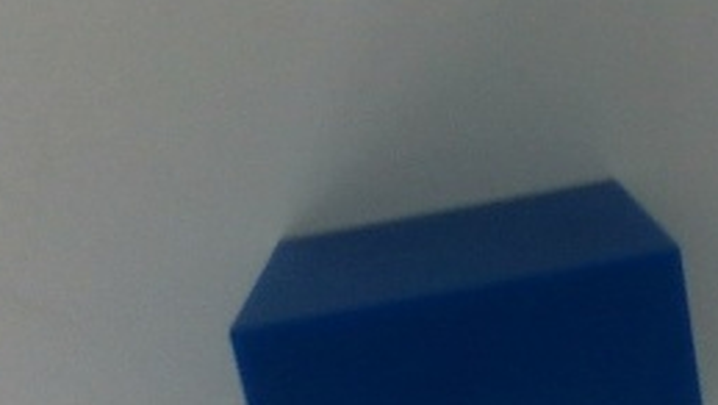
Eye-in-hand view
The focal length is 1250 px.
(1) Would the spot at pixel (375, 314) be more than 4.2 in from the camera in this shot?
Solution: Yep.
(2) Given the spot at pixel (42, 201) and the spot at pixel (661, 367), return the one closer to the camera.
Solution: The closer one is the spot at pixel (661, 367).
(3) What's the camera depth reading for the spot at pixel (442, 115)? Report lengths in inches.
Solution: I'd say 7.2 in.
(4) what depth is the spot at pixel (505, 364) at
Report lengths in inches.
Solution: Roughly 5.4 in from the viewpoint.
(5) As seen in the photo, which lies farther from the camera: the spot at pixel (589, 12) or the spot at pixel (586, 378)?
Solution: The spot at pixel (589, 12) lies farther out.
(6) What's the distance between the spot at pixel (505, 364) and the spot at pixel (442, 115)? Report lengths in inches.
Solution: My estimate is 2.1 in.
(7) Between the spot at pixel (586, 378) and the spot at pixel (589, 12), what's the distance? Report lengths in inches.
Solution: They're about 2.5 in apart.
